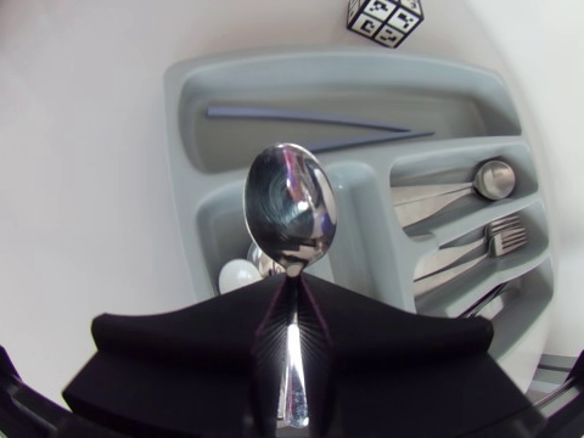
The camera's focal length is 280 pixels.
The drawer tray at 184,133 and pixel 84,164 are 8 cm apart.
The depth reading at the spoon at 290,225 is 10 cm.
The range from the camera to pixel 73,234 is 15 cm.
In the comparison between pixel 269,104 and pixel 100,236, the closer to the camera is pixel 100,236.
